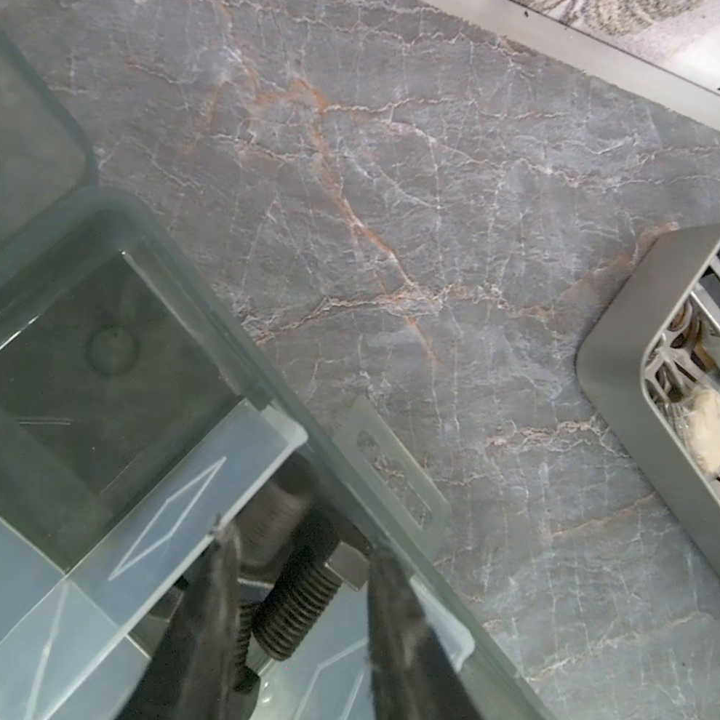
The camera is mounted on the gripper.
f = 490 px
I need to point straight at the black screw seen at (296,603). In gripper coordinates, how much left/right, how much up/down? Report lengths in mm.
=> 1 millimeter to the left; 54 millimeters down.
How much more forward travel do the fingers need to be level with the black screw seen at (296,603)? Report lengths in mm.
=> 28 millimeters.
